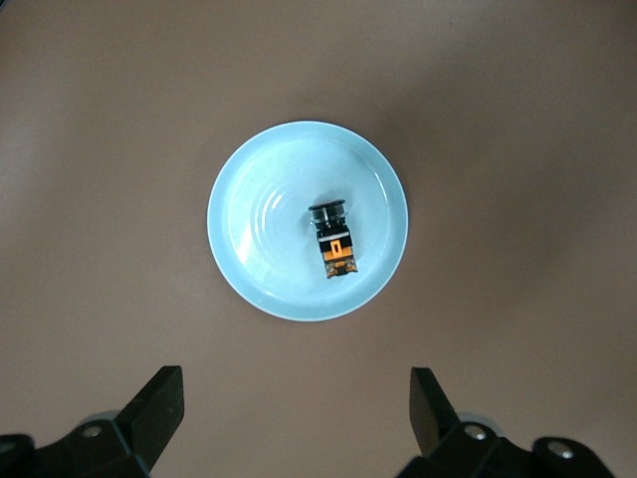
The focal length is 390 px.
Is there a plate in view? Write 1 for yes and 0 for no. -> 1
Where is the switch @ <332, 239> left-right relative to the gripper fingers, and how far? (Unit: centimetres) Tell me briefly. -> 2.0 centimetres to the right, roughly.
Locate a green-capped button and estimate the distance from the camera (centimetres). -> This photo doesn't show any green-capped button.
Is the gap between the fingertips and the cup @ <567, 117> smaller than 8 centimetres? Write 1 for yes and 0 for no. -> I'd need a view that shows the cup, and this one doesn't.
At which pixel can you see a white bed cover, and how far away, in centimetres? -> No white bed cover in view, so I can't say.
